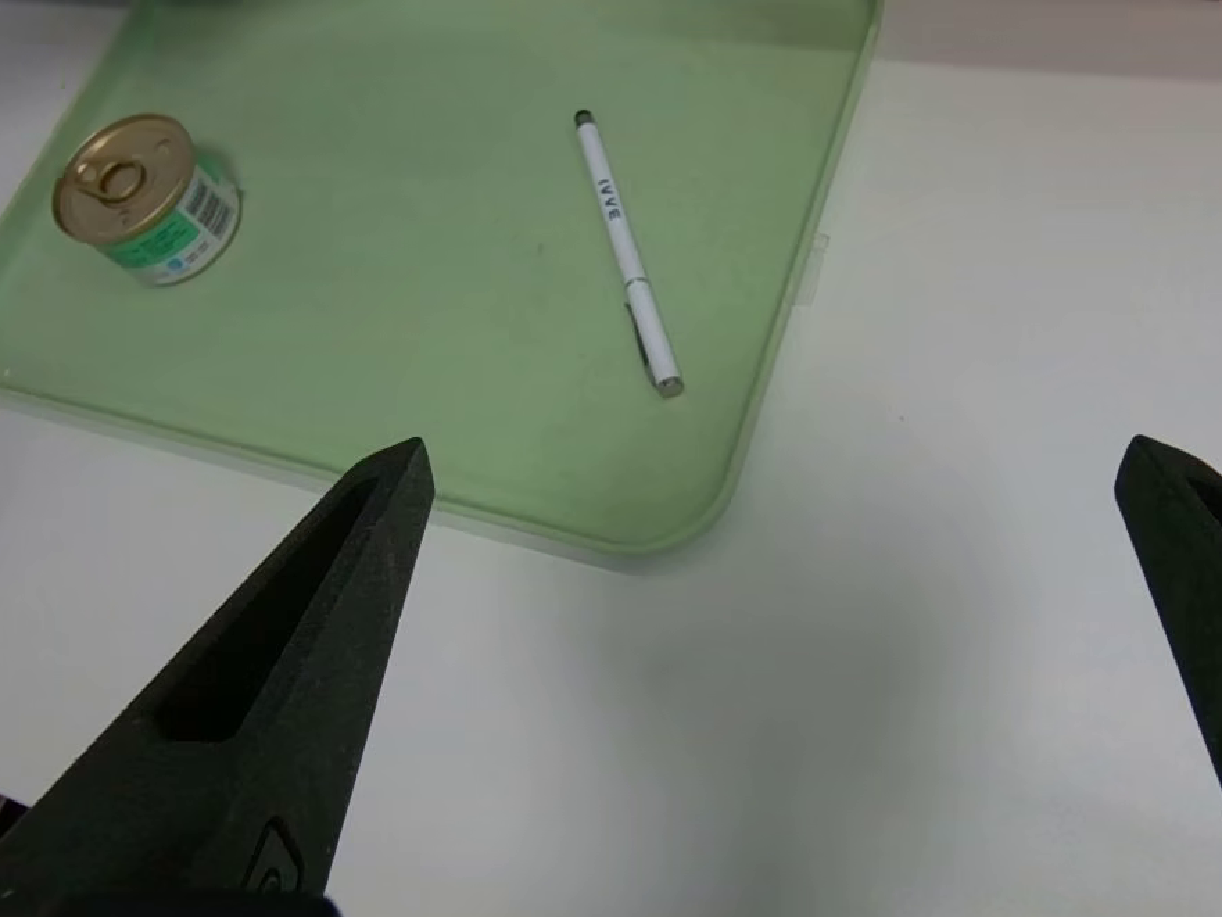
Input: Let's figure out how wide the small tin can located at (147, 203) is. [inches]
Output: Just about 2.9 inches.
